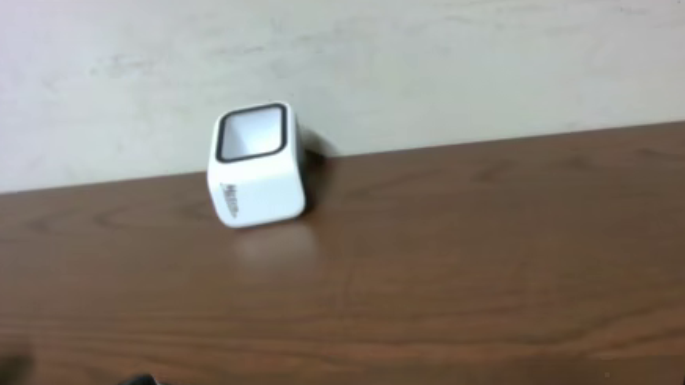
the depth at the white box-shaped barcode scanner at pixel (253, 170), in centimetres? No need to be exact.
Around 47 centimetres.
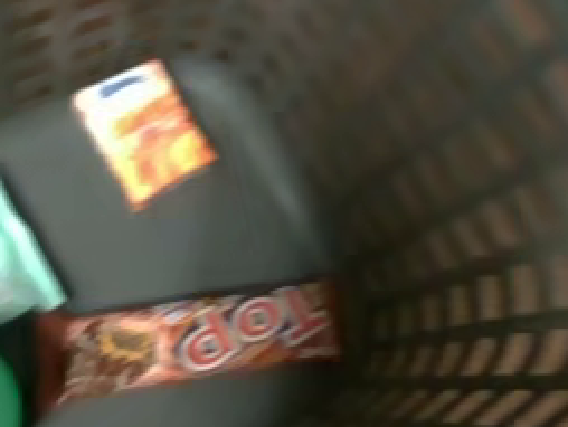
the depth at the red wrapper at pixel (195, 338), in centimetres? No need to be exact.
Around 40 centimetres.
